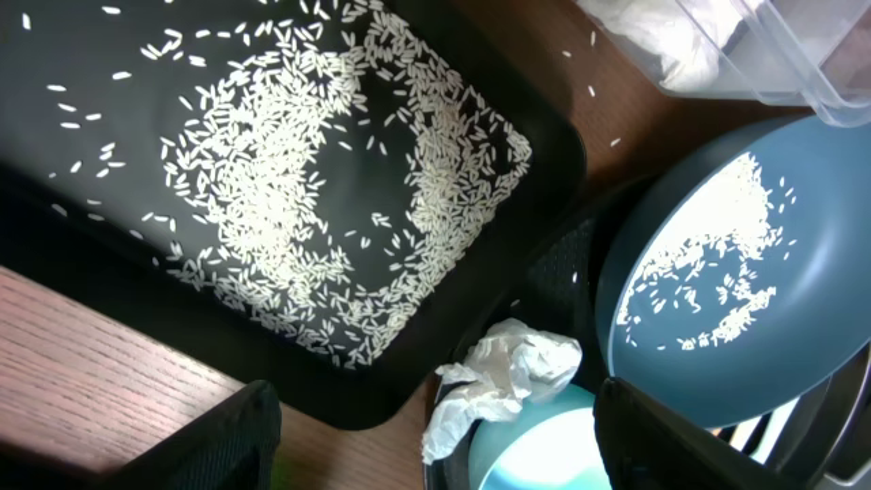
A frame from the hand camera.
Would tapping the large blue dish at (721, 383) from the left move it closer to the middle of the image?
No

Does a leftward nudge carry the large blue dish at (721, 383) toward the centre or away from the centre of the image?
Toward the centre

